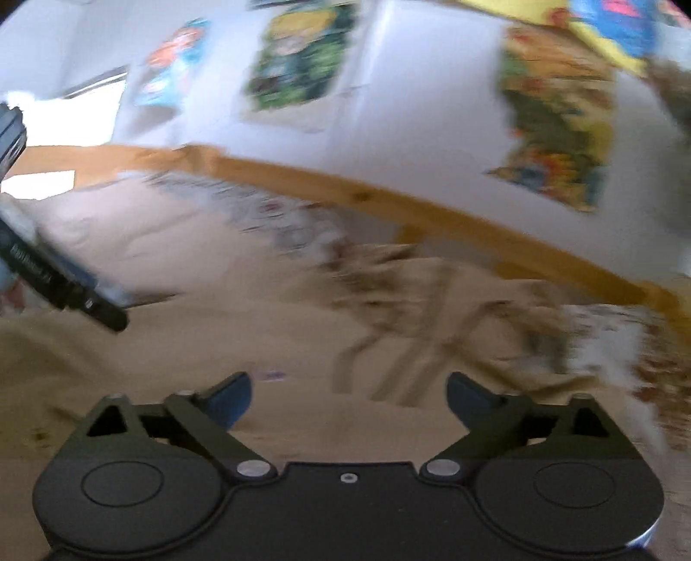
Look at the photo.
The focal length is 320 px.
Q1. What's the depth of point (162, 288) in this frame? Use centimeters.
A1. 35.3 cm

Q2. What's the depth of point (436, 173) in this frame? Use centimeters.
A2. 59.2 cm

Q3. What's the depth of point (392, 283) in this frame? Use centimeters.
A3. 40.3 cm

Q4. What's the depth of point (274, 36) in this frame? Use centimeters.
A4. 62.5 cm

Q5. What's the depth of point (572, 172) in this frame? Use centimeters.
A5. 48.8 cm

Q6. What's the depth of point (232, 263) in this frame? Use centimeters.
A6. 45.2 cm

